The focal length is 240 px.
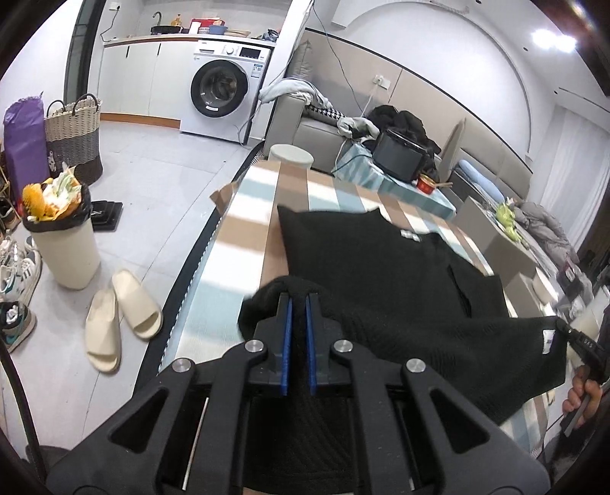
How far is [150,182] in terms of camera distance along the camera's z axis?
1.276 m

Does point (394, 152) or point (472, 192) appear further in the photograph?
point (472, 192)

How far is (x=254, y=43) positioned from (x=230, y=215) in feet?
7.107

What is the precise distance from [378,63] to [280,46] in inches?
46.44

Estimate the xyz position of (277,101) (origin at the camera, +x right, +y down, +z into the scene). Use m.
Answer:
(-0.149, -1.102, 1.595)

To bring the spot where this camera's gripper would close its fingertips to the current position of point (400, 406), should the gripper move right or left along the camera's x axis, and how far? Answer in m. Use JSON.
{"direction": "right", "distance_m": 0.034}

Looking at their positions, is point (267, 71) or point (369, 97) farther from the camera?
point (369, 97)

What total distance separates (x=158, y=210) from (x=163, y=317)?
2.194 ft

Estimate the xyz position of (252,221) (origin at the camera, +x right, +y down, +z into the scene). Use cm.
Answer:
(-7.0, -3.5, 37.4)

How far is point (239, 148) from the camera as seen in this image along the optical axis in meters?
2.037

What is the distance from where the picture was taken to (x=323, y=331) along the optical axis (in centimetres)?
9.2

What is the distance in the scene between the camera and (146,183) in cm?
125.7

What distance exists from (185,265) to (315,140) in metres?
1.401

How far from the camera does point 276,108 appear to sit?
5.280 feet

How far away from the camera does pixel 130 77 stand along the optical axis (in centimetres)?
163.8

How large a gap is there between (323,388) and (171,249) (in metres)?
1.054

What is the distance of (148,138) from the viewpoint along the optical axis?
176.5 centimetres

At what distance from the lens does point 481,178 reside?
2180 millimetres

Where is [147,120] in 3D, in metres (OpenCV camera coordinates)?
(-1.662, -1.375, 1.972)

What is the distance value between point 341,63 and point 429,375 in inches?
110.79

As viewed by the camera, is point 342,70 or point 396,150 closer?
point 396,150

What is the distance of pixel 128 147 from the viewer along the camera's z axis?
5.073ft

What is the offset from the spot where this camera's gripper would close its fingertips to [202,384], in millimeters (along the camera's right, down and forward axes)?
(-30, 11, -68)

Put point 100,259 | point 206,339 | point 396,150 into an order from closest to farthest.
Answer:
point 206,339
point 100,259
point 396,150

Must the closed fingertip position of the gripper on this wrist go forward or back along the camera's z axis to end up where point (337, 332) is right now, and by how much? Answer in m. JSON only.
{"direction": "back", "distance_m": 0.039}

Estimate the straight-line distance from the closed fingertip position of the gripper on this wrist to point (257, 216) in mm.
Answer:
277

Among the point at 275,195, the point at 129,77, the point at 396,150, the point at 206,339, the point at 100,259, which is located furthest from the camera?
the point at 129,77
